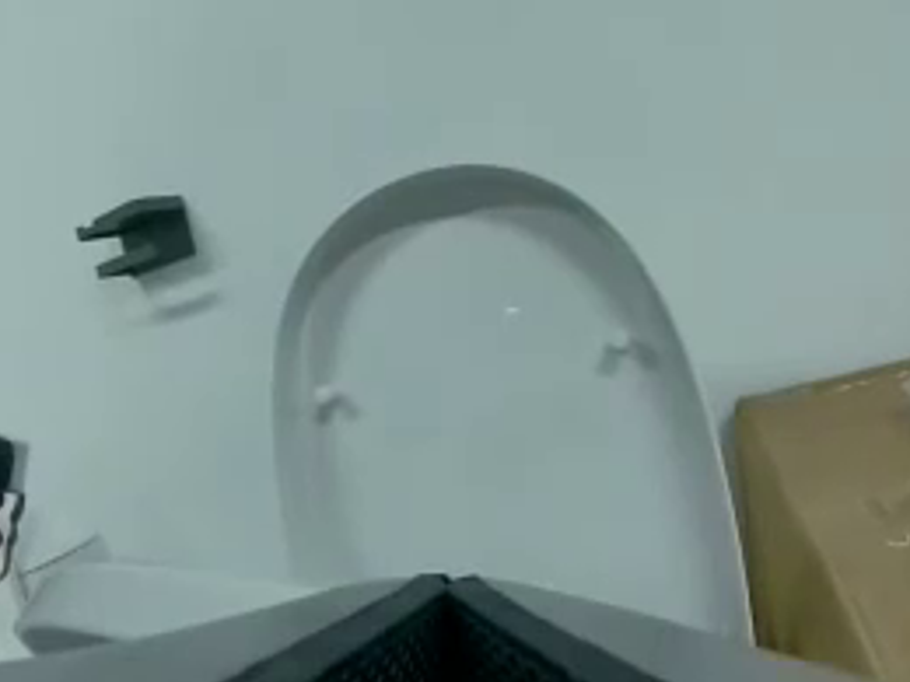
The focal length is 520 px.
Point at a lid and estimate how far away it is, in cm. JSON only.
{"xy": [477, 396], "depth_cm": 44.0}
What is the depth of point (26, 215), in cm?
90.0
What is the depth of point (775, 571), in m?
0.385
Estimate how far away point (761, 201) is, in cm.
54.8
